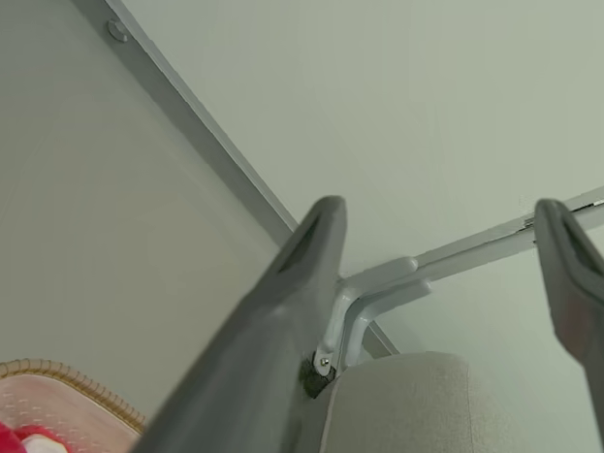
Judge whether pixel 474,430 lies more than 85 centimeters away from the camera. Write 1 for yes and 0 for no.
=> 0
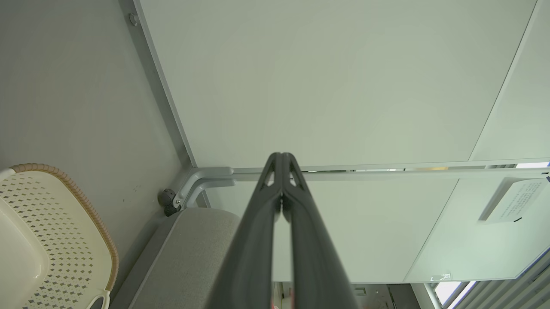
Judge whether pixel 423,243 lies more than 200 centimeters away from the camera. Write 1 for yes and 0 for no.
=> 0
